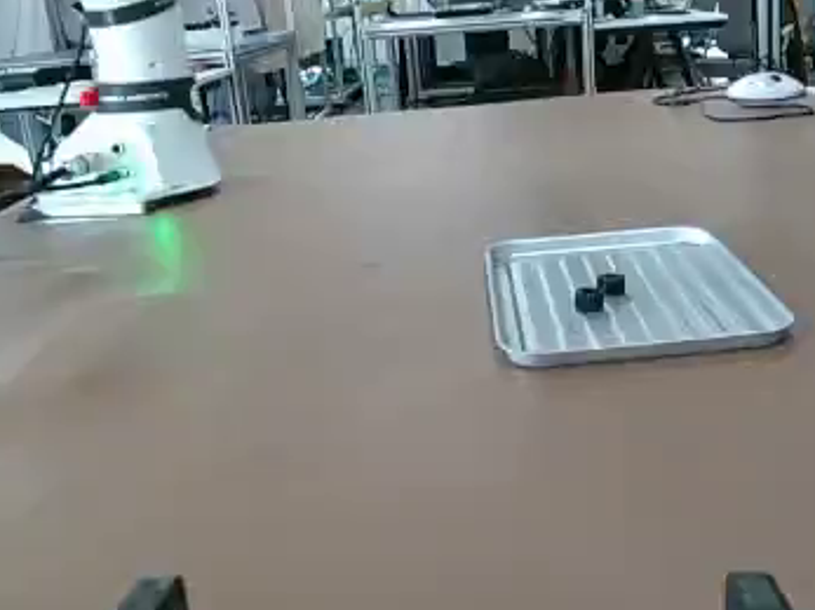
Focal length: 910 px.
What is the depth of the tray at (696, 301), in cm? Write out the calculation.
True size ≈ 20.1 cm
Edges: (491, 307), (763, 283)
Size in the image = √((763 − 491)² + (307 − 283)²) = 273 px
Depth = focal length × true size ÷ size in the image = 910 × 20.1 ÷ 273 = 67.0 cm
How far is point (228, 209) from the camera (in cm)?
108.7
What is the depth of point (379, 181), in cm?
117.1
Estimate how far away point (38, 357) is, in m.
0.67
